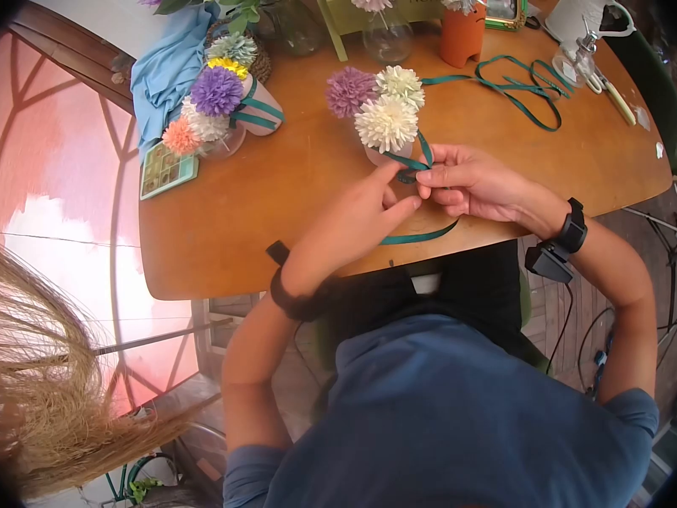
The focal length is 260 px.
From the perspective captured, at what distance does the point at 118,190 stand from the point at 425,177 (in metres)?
1.17

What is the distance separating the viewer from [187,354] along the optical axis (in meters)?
1.22

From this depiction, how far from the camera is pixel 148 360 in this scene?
925 mm

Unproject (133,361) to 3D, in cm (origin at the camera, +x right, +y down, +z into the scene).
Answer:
(-91.0, 47.8, 81.7)

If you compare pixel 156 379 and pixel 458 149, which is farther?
pixel 156 379

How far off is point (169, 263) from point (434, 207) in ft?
1.53

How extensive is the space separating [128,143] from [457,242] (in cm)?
128.1

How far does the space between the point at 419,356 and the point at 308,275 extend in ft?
0.67

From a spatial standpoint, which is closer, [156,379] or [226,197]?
[226,197]

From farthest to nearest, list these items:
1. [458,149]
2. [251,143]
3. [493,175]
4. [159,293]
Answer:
[159,293] → [251,143] → [458,149] → [493,175]

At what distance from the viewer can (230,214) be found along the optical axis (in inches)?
15.61

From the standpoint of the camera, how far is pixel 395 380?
1.011 feet

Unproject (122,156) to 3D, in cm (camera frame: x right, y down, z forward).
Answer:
(-94.4, -43.1, 79.1)

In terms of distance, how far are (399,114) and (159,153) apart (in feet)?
1.64

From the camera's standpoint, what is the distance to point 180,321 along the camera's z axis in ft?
4.07

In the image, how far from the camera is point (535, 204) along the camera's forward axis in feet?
0.70

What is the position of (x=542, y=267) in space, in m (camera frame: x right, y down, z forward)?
(0.236, 0.015, 0.233)

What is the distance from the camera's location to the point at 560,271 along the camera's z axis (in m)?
0.23

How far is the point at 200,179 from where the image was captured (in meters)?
0.42

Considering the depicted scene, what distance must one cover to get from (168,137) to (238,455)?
16.83 inches

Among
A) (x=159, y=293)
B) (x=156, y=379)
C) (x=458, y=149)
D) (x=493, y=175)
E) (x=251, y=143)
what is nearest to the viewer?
(x=493, y=175)

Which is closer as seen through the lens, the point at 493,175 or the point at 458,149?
the point at 493,175

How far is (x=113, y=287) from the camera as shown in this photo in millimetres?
769
